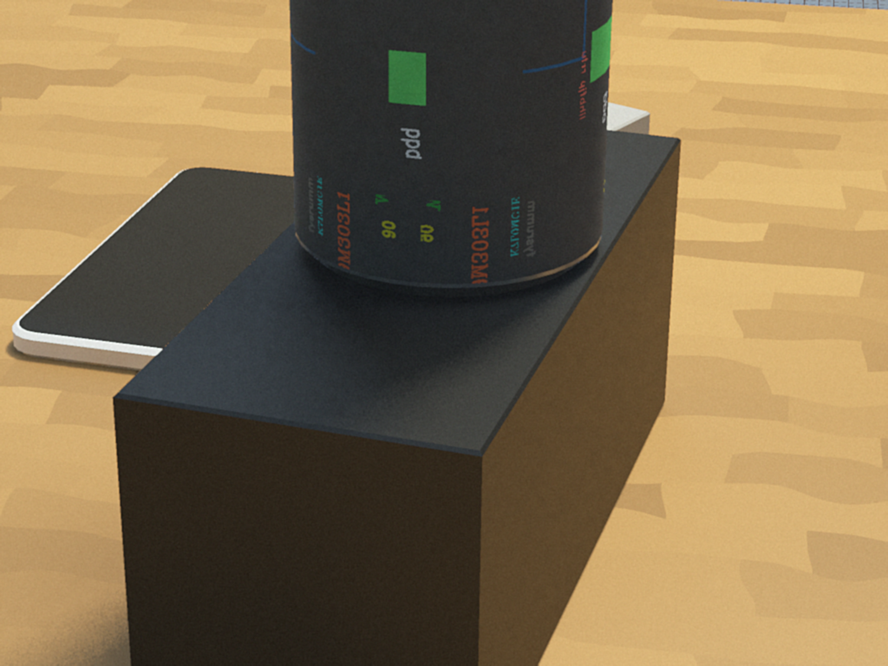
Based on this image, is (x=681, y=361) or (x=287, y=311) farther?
(x=681, y=361)

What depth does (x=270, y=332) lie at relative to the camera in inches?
17.34

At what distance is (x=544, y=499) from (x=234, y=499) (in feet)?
0.246

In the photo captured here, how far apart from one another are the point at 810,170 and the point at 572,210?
0.332 metres

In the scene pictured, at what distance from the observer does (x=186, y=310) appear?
2.065 ft

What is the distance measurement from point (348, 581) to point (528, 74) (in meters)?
0.115

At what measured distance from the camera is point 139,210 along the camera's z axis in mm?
705

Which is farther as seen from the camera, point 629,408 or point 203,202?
point 203,202

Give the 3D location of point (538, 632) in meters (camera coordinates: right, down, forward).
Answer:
(0.022, 0.069, 0.466)

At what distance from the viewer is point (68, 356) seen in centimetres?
61.2

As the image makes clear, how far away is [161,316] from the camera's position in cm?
62.5

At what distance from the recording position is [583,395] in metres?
0.477

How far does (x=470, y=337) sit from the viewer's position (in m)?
0.439

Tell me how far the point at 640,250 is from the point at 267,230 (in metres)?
0.201

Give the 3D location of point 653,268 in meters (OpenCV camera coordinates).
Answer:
(0.056, -0.017, 0.543)

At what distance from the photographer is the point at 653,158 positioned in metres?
0.542

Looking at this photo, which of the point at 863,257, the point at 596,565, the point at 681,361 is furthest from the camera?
the point at 863,257

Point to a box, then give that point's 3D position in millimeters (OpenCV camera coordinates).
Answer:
[393, 452], at (-10, 24, 398)
